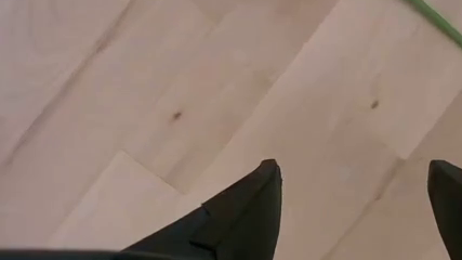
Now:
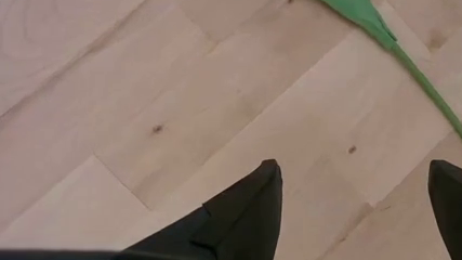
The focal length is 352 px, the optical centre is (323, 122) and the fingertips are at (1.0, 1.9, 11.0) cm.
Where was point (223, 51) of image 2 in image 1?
[226, 26]
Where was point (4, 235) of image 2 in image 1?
[59, 234]
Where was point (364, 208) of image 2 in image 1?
[395, 163]
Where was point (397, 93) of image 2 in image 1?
[413, 38]
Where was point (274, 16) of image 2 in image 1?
out of view
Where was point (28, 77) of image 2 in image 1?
[48, 84]
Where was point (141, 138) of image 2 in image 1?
[162, 126]
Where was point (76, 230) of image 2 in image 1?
[118, 223]
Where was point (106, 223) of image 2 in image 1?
[145, 213]
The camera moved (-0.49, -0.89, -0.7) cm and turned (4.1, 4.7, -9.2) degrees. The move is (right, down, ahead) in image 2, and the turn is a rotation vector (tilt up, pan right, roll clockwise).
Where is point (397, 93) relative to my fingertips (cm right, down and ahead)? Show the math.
Match in image 1: (413, 38)
Lens distortion: small
With the camera's turn undone = (413, 38) rotated by (-4.1, -4.7, 9.2) degrees = (392, 78)
Shift in y = 78 - 93 = -15 px
Pixels from centre = 78 - 122 = -44 px
Depth = (focal length * move down - pixels from centre * move ahead) / shift = (352 * (-0.89) - (-44) * (-0.7)) / (-15) = (-313.28 - 30.8) / (-15) = -344.08 / (-15) = 22.9 cm
Right of the camera = (x - centre x) * depth / focal length = (397 - 323) * 22.9 / 352 = 4.8 cm
Down from the camera = (y - centre y) * depth / focal length = (93 - 122) * 22.9 / 352 = -1.9 cm
From the fingertips = (right, down, depth) - fingertips = (4.8, -1.9, 22.9) - (1.0, 1.9, 11.0) = (3.8, -3.8, 11.9) cm
Is that point where the fingertips would close? no
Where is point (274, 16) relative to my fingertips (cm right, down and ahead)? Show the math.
Match in image 1: out of view, so can't triangulate
Depth ~ 21.5 cm
Right of the camera = (x - centre x) * depth / focal length = (274 - 323) * 21.5 / 352 = -3.0 cm
Down from the camera = (y - centre y) * depth / focal length = (16 - 122) * 21.5 / 352 = -6.5 cm
From the fingertips = (right, down, depth) - fingertips = (-3.0, -6.5, 21.5) - (1.0, 1.9, 11.0) = (-4.0, -8.4, 10.5) cm
Is that point where the fingertips would close? no
